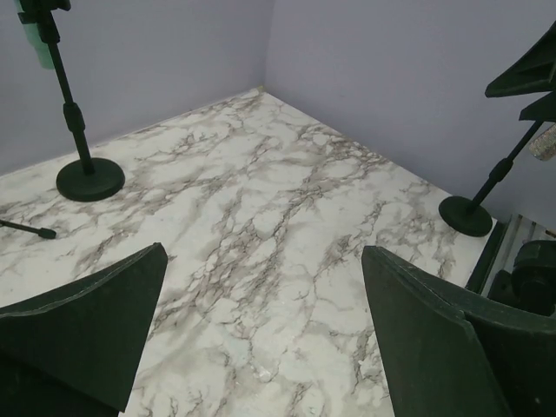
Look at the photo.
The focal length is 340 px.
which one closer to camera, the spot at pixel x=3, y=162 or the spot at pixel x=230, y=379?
spot at pixel x=230, y=379
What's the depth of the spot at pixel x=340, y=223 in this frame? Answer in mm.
643
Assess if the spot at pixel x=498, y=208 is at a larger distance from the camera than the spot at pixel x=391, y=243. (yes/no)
Yes
